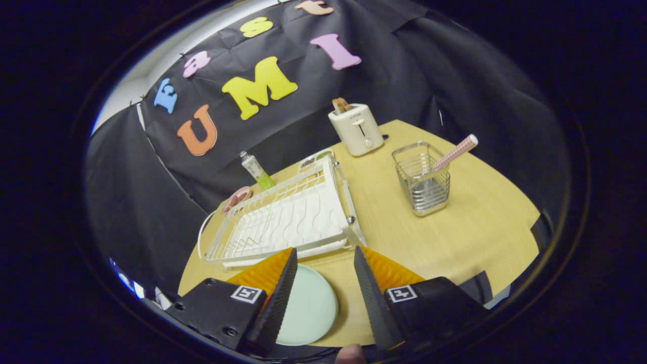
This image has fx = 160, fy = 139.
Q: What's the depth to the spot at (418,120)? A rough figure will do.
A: 736 millimeters
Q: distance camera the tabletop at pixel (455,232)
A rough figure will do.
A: 176 millimeters
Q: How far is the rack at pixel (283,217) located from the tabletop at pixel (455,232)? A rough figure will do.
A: 369 millimeters
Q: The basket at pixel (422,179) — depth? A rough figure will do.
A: 199 millimeters
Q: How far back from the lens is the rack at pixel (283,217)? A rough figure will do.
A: 391 millimeters
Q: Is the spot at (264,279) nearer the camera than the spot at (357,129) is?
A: Yes
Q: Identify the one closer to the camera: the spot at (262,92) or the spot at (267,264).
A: The spot at (267,264)
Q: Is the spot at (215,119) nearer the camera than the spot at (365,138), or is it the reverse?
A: The spot at (365,138)
